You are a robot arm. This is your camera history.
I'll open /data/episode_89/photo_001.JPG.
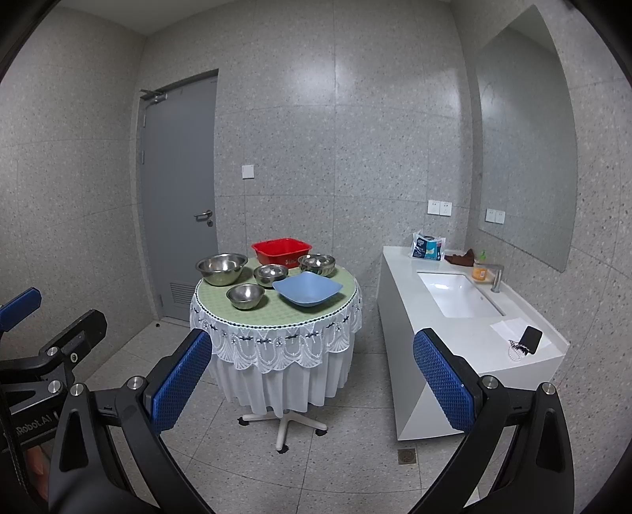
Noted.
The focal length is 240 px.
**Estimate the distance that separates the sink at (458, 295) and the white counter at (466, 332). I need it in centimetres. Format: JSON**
{"result_cm": 51.2}

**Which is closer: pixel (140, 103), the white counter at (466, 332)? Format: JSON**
{"result": "white counter at (466, 332)"}

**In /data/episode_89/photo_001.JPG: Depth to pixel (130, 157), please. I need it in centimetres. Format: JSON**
{"result_cm": 156.1}

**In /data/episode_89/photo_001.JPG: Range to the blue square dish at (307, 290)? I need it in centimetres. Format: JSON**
{"result_cm": 74.0}

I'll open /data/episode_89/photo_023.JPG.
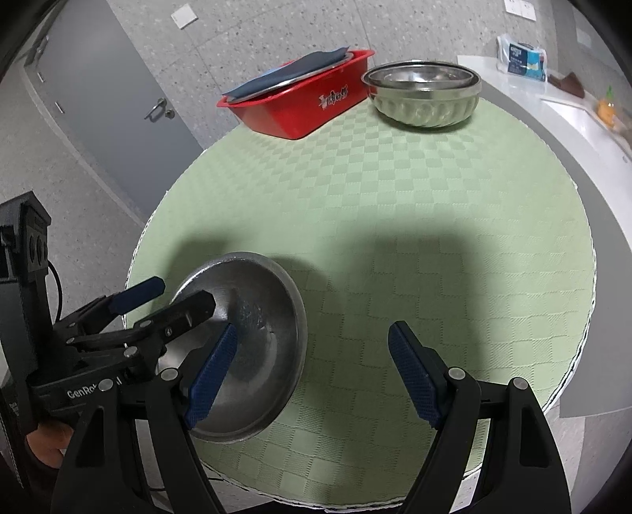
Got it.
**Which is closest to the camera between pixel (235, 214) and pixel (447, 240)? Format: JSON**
{"result": "pixel (447, 240)"}

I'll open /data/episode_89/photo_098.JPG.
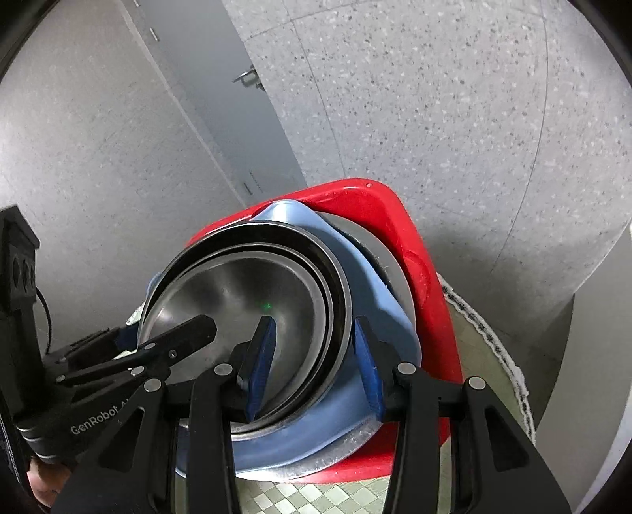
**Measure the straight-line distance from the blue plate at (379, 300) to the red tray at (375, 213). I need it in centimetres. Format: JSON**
{"result_cm": 8.7}

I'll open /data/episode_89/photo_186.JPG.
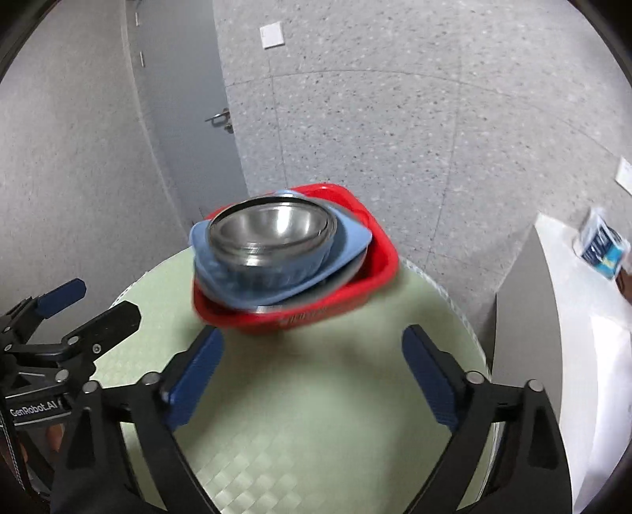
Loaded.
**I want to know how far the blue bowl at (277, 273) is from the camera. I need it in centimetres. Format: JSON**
{"result_cm": 20.6}

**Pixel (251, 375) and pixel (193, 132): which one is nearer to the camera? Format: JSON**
{"result": "pixel (251, 375)"}

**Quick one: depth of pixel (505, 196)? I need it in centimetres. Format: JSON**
{"result_cm": 53.9}

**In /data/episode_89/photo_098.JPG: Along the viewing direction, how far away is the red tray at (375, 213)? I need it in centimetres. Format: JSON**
{"result_cm": 19.6}

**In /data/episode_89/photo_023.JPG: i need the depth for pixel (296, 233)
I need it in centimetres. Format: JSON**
{"result_cm": 21.4}

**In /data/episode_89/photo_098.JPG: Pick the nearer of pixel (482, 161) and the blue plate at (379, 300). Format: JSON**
{"result": "blue plate at (379, 300)"}

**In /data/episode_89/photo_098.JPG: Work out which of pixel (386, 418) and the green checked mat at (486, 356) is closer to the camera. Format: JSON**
{"result": "pixel (386, 418)"}

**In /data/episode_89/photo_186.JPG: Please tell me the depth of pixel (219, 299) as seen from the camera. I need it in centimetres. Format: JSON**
{"result_cm": 21.0}

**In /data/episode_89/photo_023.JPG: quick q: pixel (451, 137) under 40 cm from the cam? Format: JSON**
{"result": true}

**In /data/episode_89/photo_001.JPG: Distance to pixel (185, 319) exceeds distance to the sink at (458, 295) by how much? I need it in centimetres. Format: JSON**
{"result_cm": 96.3}

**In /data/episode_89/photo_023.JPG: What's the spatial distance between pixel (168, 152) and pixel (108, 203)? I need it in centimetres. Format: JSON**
{"result_cm": 66.3}

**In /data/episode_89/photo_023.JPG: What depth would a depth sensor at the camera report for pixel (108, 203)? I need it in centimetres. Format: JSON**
{"result_cm": 120.6}

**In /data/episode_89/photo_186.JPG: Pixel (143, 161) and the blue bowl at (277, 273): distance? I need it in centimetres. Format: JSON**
{"result_cm": 169.2}

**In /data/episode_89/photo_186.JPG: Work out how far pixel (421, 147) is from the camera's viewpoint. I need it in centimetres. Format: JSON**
{"result_cm": 60.2}

